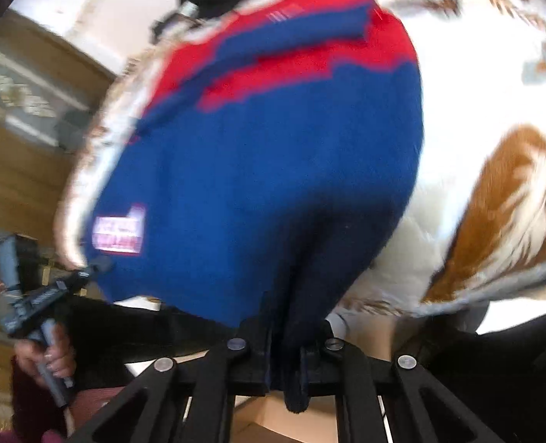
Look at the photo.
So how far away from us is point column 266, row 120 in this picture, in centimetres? Approximately 18.8cm.
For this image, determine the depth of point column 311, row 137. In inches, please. Approximately 6.1in.
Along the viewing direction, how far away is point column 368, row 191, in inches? Approximately 4.6in.
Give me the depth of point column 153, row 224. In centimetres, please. Approximately 23.5cm.
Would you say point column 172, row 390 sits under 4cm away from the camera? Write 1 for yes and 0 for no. 0
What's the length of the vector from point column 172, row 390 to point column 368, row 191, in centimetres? Approximately 12.3cm.
